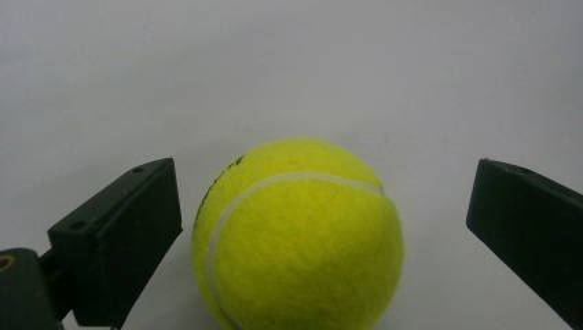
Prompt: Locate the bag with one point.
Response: Can't see any bag

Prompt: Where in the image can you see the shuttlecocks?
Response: No shuttlecocks in this image

Prompt: Can the camera see the bright yellow-green tennis ball right now? Yes or no?
Response: Yes

